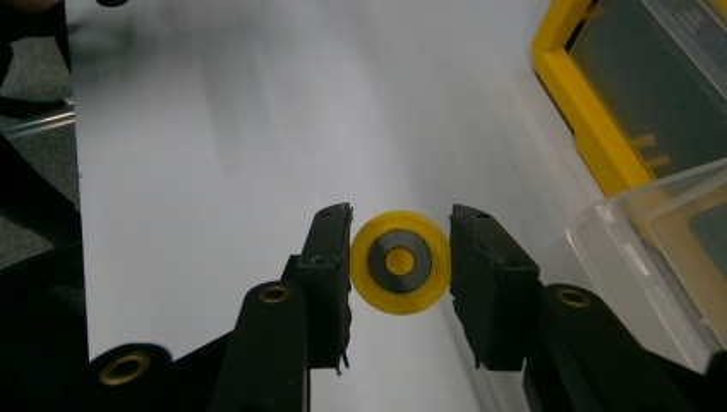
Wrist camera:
Q1. the depth at the wheel (cm)? Number only.
A1. 8.6

Q2. The point at (426, 69) vs the point at (175, 253): is the first one nearer the camera?
A2. no

